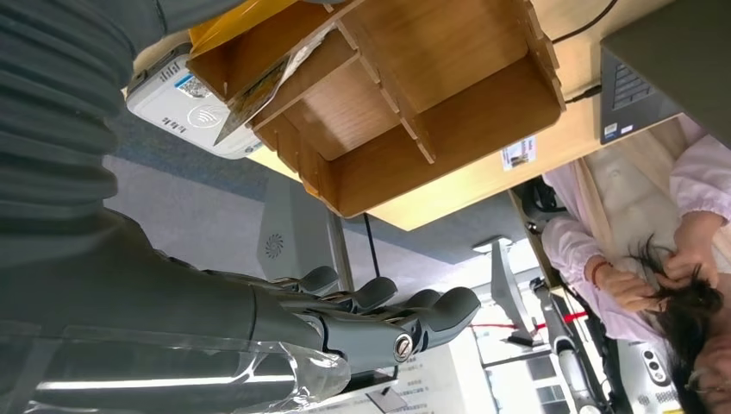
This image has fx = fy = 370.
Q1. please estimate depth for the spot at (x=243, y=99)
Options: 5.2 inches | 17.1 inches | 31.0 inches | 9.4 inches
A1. 9.4 inches

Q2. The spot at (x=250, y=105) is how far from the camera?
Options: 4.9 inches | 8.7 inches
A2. 8.7 inches

